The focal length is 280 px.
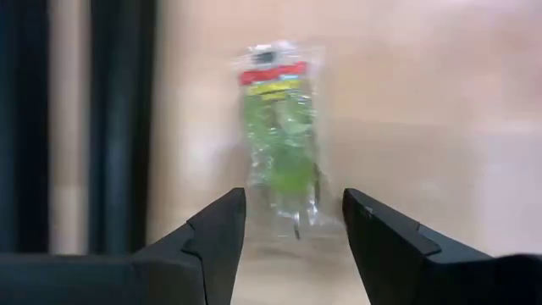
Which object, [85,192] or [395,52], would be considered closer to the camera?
[395,52]

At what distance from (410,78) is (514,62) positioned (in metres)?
0.035

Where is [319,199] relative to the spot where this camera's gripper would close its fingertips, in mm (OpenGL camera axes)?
(9, 1, -4)

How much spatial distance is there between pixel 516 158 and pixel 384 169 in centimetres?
4.6

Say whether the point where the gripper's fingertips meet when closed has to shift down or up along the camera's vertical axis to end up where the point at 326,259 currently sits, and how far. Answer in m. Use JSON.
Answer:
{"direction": "down", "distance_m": 0.026}

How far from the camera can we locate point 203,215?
78 millimetres

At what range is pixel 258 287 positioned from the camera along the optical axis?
0.409 ft

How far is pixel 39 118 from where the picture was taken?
4.96 inches

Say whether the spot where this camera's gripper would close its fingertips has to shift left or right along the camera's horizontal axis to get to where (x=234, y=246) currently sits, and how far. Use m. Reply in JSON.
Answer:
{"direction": "left", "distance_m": 0.022}

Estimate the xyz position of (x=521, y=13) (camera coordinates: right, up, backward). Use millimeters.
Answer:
(86, 49, -95)

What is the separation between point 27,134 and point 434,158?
0.177 metres

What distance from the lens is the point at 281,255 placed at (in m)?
0.120

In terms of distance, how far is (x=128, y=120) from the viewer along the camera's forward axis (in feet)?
0.389

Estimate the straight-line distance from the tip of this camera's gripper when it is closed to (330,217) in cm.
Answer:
1.6

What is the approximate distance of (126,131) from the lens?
0.119 m

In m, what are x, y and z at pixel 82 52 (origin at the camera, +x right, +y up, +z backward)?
(-0.085, 0.046, -0.122)

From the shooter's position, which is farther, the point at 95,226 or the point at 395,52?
the point at 95,226

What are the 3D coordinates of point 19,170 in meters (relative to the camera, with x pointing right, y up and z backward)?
(-0.118, -0.007, -0.127)

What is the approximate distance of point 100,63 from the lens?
0.115 metres

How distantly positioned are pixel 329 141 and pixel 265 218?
0.137ft

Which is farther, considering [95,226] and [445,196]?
[95,226]

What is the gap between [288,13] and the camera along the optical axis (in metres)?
0.108

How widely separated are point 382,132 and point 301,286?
0.075 meters

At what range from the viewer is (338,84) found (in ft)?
0.355
